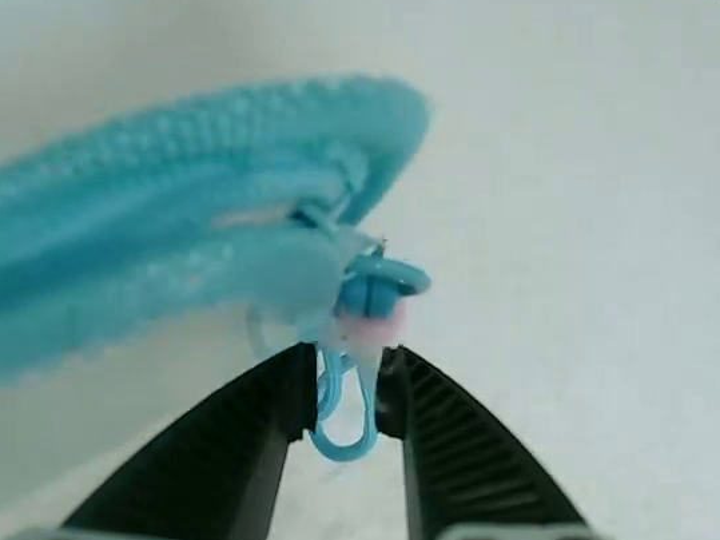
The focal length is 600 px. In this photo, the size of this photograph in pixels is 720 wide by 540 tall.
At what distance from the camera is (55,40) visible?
28.6cm

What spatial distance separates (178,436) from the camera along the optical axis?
0.105m

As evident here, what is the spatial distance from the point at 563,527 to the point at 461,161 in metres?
0.232

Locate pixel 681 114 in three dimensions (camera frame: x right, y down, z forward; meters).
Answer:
(0.164, -0.079, 0.312)

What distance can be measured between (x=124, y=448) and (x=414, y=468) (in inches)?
7.44

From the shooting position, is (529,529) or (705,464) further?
(705,464)

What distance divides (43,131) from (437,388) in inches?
9.34

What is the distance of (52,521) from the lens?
24.0 cm

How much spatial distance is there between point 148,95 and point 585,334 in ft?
0.765

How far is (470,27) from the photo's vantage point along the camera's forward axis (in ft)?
1.017

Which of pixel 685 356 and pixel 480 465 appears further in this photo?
pixel 685 356

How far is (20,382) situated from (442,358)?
0.181 metres

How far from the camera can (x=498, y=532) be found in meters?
0.080

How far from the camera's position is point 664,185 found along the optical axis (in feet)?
0.993

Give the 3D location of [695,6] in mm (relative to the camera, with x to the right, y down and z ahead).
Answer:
(179, -141, 327)

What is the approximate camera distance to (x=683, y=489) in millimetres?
271

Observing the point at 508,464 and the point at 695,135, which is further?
the point at 695,135

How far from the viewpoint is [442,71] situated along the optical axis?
30.3 centimetres

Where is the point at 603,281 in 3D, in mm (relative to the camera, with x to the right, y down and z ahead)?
(116, 5, 288)

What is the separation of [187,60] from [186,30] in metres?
0.016

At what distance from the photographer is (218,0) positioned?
11.77 inches
